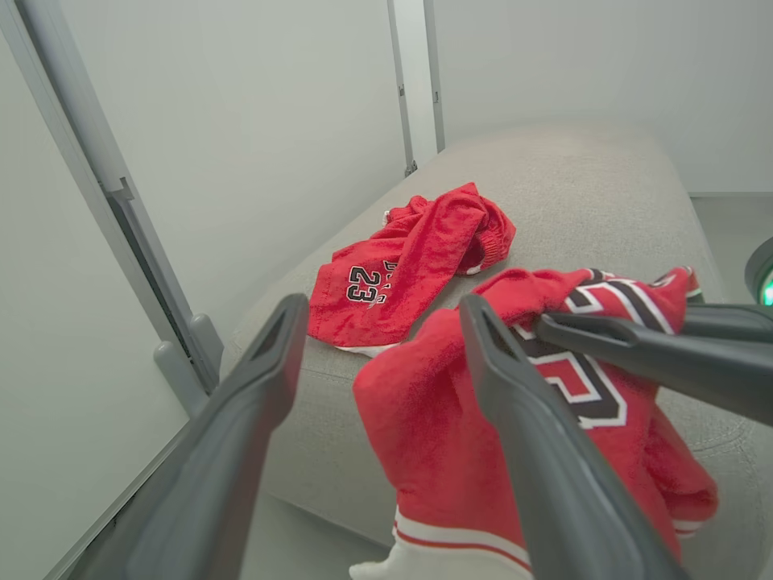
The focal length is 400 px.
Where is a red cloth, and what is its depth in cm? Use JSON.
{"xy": [444, 238], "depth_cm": 40.1}
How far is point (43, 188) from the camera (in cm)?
48.4
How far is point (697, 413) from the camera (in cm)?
27.7
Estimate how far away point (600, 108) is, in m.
1.160
